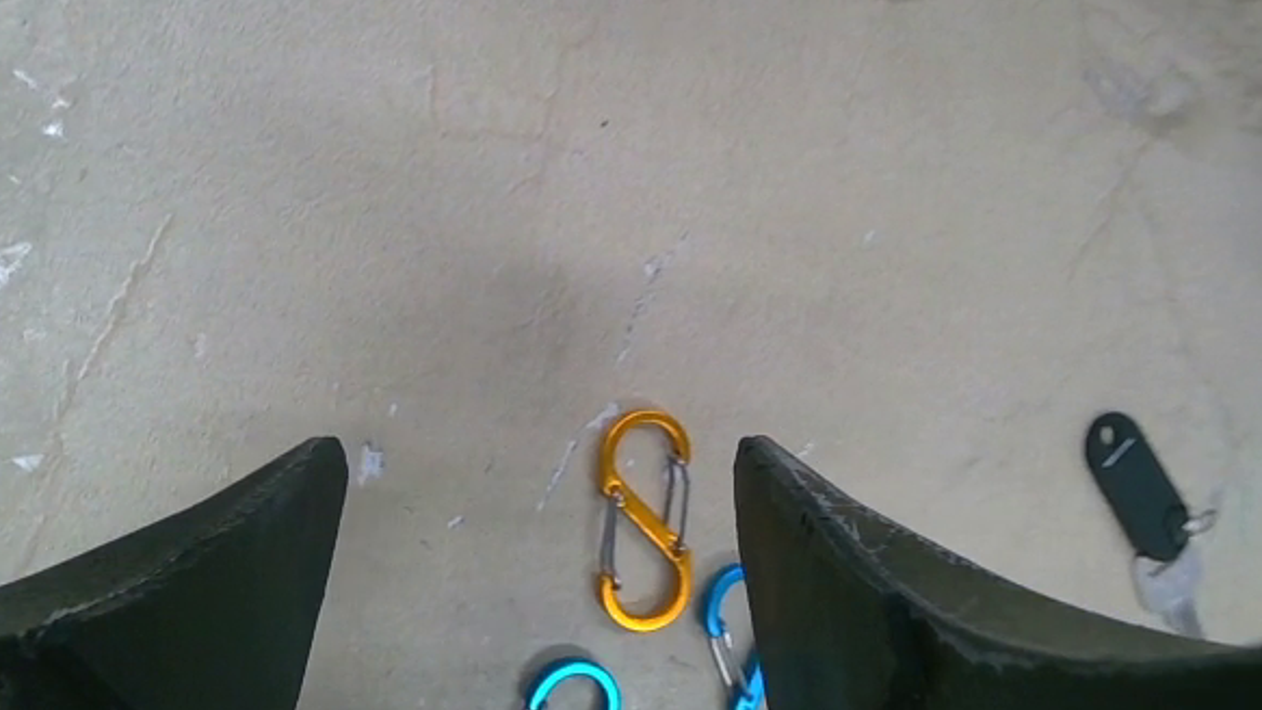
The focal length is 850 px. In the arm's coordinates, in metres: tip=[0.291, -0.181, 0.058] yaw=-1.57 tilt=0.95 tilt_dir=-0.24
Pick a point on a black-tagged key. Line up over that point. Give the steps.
Black-tagged key: pixel (1128, 475)
Spot straight below the gripper: (483, 440)
Gap right in the picture ≈ 0.194 m
Gap up in the picture ≈ -0.013 m
Picture right, in the arm's axes = (cos(yaw), sin(yaw)) = (cos(-1.57), sin(-1.57)) = (0.001, -1.000)
Picture up, in the arm's axes = (-sin(yaw), cos(yaw)) = (1.000, 0.001)
Move = gap right · picture right + gap up · picture up = 0.194 · (0.001, -1.000) + (-0.013) · (1.000, 0.001) = (-0.013, -0.194) m
New position = tip + move = (0.291, -0.181) + (-0.013, -0.194) = (0.278, -0.375) m
Distance to move = √((-0.013)² + (-0.194)²) = 0.194 m
Lined up before moving (within 0.02 m)? 0.194 ≥ 0.02, so no
